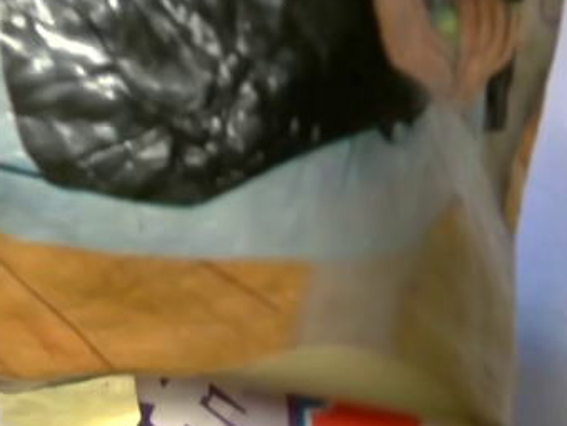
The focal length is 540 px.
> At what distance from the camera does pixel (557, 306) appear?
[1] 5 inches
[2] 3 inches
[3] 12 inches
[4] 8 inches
[4] 8 inches
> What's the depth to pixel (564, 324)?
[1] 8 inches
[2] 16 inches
[1] 8 inches
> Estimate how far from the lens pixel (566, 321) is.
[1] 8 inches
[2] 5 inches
[1] 8 inches
